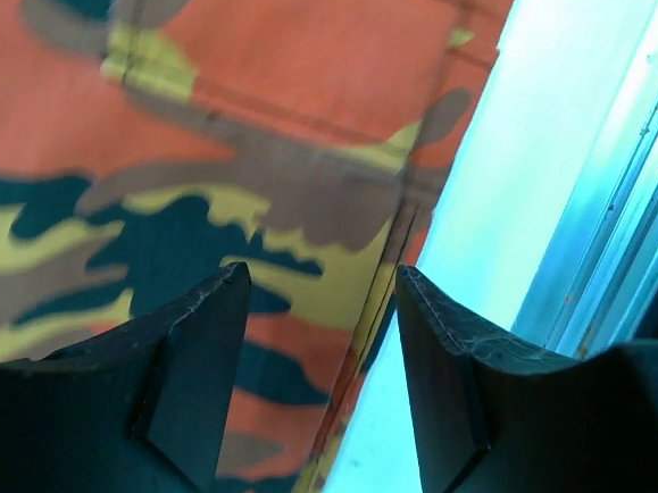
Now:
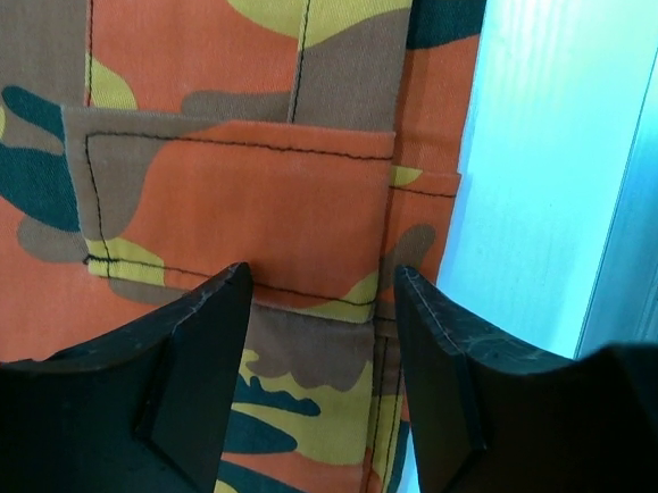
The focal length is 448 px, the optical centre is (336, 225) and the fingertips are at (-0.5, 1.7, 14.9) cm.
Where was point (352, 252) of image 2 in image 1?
[405, 93]
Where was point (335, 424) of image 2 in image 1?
[335, 289]
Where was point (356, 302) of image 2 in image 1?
[393, 151]
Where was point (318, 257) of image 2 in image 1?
[370, 91]
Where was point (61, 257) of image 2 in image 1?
[72, 43]
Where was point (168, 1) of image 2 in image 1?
out of view
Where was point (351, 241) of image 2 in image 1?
[407, 80]
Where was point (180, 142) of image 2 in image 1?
out of view
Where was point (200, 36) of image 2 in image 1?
out of view
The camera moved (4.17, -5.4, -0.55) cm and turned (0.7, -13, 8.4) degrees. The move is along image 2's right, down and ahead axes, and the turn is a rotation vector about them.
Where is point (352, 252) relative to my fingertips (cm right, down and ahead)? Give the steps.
Match in image 1: (405, 93)
Lens distortion: small
With the camera's turn undone = (405, 93) rotated by (-0.7, 13, -8.4) degrees = (492, 75)
Shift in y = 75 - 252 = -177 px
Pixels from centre = 75 - 225 = -150 px
Depth = (focal length × move down - pixels from centre × move ahead) / shift = (448 × (-5.4) - (-150) × (-0.55)) / (-177) = (-2419.2 - 82.5) / (-177) = -2501.7 / (-177) = 14.1 cm
Right of the camera = (x - centre x) × depth / focal length = (352 - 336) × 14.1 / 448 = 0.5 cm
Down from the camera = (y - centre y) × depth / focal length = (252 - 225) × 14.1 / 448 = 0.8 cm
From the fingertips = (right, down, depth) - fingertips = (0.5, 0.8, 14.1) - (-0.5, 1.7, 14.9) = (1.0, -0.9, -0.8) cm
Would closing now pinch that exact spot? maybe
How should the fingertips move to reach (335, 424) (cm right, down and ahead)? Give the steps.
Match in image 1: (335, 289)
Lens distortion: small
With the camera's turn undone = (335, 289) rotated by (-0.7, 13, -8.4) degrees = (448, 288)
Shift in y = 288 - 424 = -136 px
Pixels from centre = 288 - 225 = 63 px
Depth = (focal length × move down - pixels from centre × move ahead) / shift = (448 × (-5.4) - 63 × (-0.55)) / (-136) = (-2419.2 - (-34.65)) / (-136) = -2384.55 / (-136) = 17.5 cm
Right of the camera = (x - centre x) × depth / focal length = (335 - 336) × 17.5 / 448 = 0.0 cm
Down from the camera = (y - centre y) × depth / focal length = (424 - 225) × 17.5 / 448 = 7.8 cm
From the fingertips = (right, down, depth) - fingertips = (0.0, 7.8, 17.5) - (-0.5, 1.7, 14.9) = (0.5, 6.1, 2.6) cm
Would closing now pinch that exact spot? no
